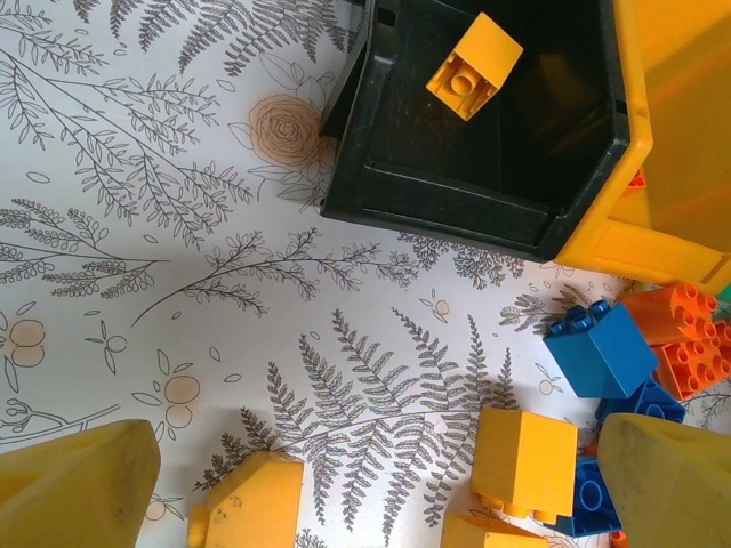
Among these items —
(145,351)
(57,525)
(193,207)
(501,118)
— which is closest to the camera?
(57,525)

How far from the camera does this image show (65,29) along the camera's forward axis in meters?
0.192

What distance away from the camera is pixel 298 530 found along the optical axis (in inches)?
6.99

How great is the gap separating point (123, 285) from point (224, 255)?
41 mm

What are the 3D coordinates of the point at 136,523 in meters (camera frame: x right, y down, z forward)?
(-0.046, 0.049, 0.087)

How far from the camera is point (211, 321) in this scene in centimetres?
18.5

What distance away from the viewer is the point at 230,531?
14.0cm

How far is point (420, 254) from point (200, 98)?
0.130 meters

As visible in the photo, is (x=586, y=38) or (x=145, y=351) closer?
(x=145, y=351)

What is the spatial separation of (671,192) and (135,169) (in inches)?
12.35

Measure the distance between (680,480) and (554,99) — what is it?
0.206m

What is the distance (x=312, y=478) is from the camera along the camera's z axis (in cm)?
18.4

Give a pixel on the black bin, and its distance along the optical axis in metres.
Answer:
(457, 223), 0.202 metres

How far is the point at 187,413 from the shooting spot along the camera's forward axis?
173 mm

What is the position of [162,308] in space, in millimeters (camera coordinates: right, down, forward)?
(-84, 14, 179)

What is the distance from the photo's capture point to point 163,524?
162mm

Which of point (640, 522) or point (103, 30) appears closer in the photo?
point (640, 522)

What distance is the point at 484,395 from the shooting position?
8.79 inches
